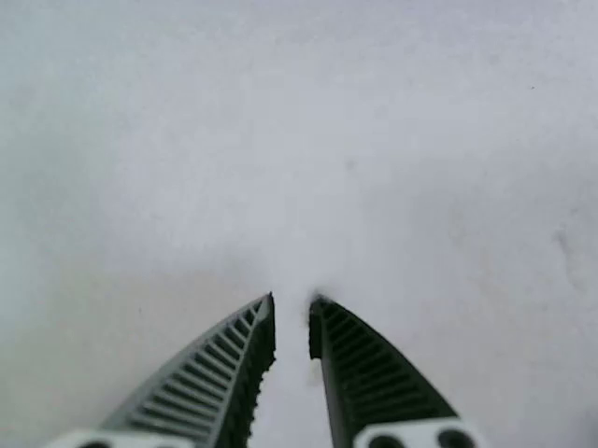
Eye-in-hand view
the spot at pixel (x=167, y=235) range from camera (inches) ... 6.7
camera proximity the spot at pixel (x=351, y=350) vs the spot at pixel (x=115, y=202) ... spot at pixel (x=351, y=350)
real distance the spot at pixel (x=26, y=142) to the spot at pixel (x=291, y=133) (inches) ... 4.4
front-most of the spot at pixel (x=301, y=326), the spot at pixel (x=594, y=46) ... spot at pixel (x=301, y=326)
